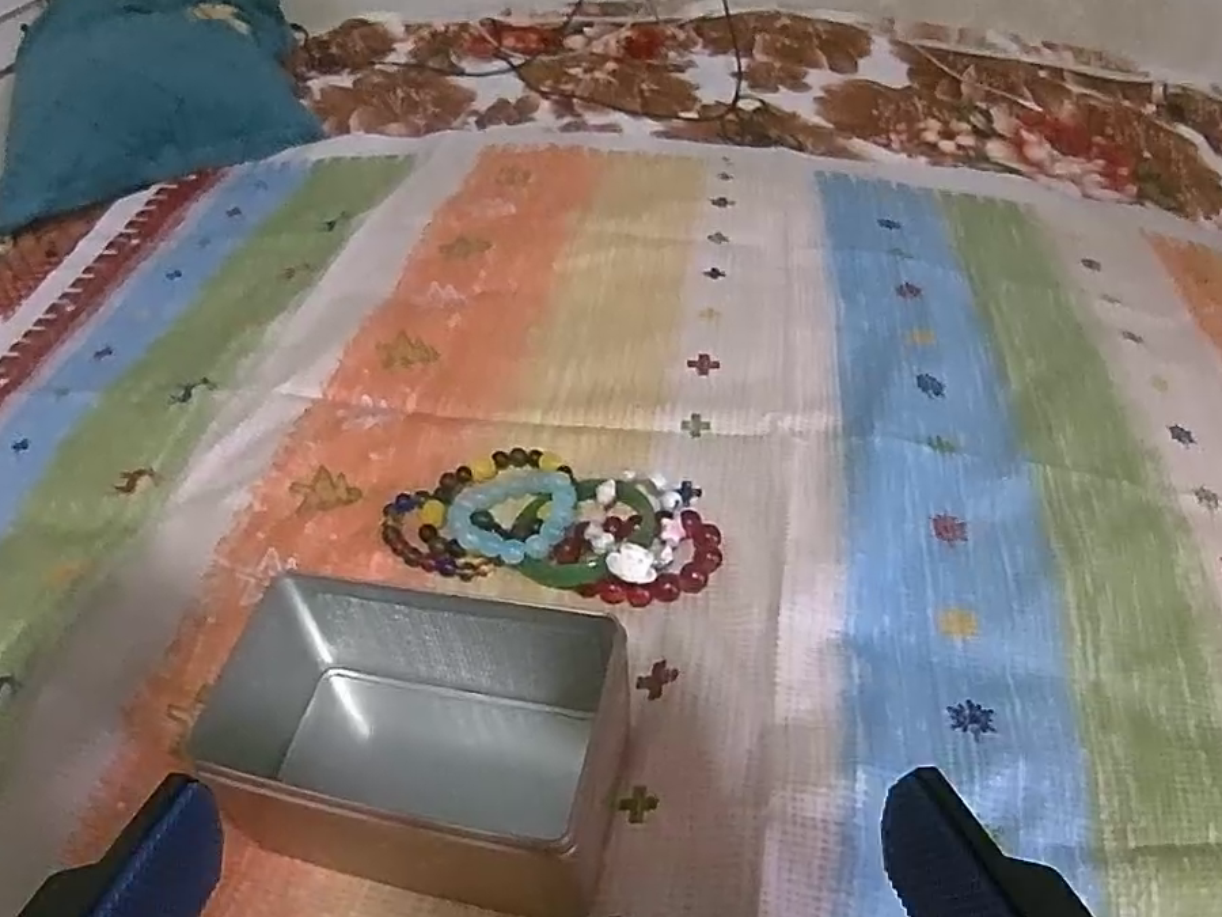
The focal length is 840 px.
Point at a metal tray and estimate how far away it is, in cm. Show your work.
Location: (420, 741)
Edge pixels: (380, 880), (434, 594)
Span in the image = sqrt((434 - 380)^2 + (880 - 594)^2) = 291 px
True span: about 10.9 cm
Depth = focal length * true span / span in the image = 840 * 10.9 / 291 = 31.5 cm
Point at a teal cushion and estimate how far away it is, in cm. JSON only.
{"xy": [148, 79], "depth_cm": 74.5}
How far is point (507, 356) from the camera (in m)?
0.520
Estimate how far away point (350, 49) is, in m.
0.949
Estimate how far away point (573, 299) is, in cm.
55.8
